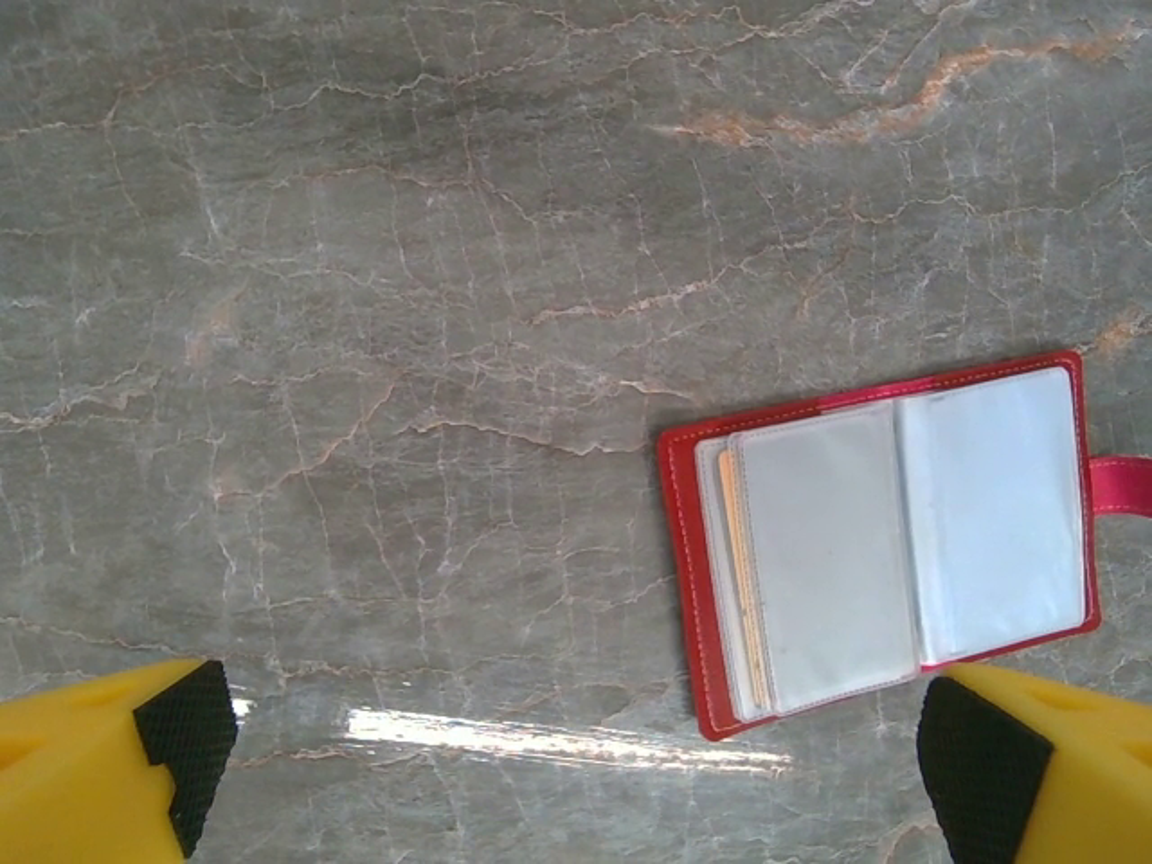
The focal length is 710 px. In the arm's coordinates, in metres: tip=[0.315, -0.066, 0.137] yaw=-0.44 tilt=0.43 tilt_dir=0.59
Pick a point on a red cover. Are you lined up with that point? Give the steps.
Red cover: pixel (677, 441)
Where the gripper would land: (484, 513)
Gap right in the picture: about 0.060 m
Gap up in the picture: about 0.021 m
Picture right, in the arm's axes = (cos(yaw), sin(yaw)) = (cos(-0.44), sin(-0.44)) = (0.905, -0.426)
Picture up, in the arm's axes = (-sin(yaw), cos(yaw)) = (0.426, 0.905)
Move = gap right * picture right + gap up * picture up = 0.060 * (0.905, -0.426) + 0.021 * (0.426, 0.905) = (0.063, -0.007) m
New position = tip + move = (0.315, -0.066) + (0.063, -0.007) = (0.378, -0.073) m
Distance to move = sqrt(0.063^2 + (-0.007)^2) = 0.063 m
Lined up (within 0.02 m)? 0.063 >= 0.02, so no
